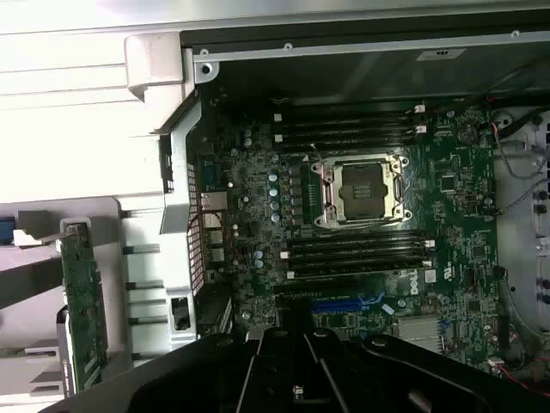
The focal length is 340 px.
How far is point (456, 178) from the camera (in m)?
0.355
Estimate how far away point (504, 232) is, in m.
0.368
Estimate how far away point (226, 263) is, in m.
0.351
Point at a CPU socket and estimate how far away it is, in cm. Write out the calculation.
Position in the image: (362, 185)
Edge pixels: (322, 194), (402, 188)
Size in pixels = sqrt((402 - 322)**2 + (194 - 188)**2) = 80 px
Actual size ~ 8.4 cm
Distance from the camera = focal length * actual size / size in pixels = 340 * 8.4 / 80 = 35.7 cm
